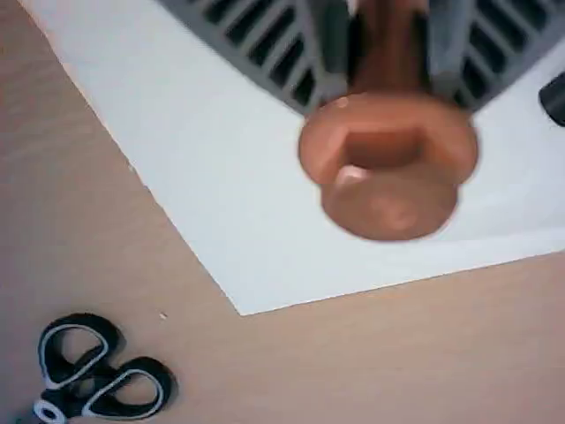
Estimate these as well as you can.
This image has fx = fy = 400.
Find the depth of the surface at column 101, row 398.

~25.2 cm

Find the depth of the surface at column 53, row 372.

~25.1 cm

Find the depth of the surface at column 150, row 352.

~26.4 cm

Find the depth of the surface at column 101, row 299.

~25.5 cm

Find the depth of the surface at column 195, row 389.

~27.1 cm

